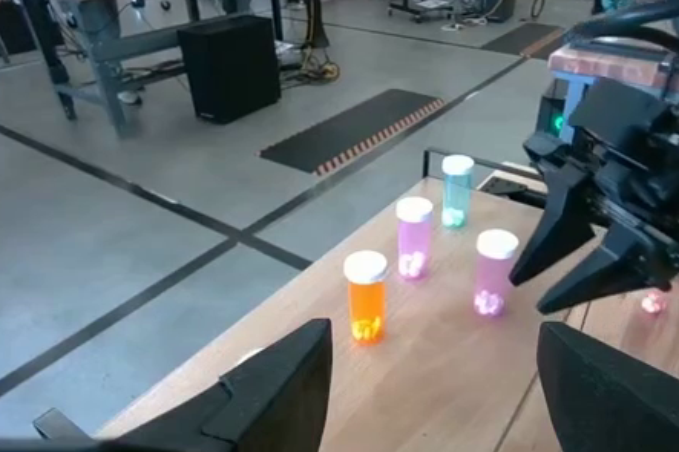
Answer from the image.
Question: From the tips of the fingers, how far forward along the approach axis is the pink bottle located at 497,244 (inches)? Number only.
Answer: 8.4

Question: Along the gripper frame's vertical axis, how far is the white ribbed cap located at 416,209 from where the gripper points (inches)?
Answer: 1.4 down

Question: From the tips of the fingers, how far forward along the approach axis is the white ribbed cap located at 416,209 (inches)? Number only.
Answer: 10.1

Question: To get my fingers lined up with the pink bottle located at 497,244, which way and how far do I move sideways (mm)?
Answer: 53 to the right

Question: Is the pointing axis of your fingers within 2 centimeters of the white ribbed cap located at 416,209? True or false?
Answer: false

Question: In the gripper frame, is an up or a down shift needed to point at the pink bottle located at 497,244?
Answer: down

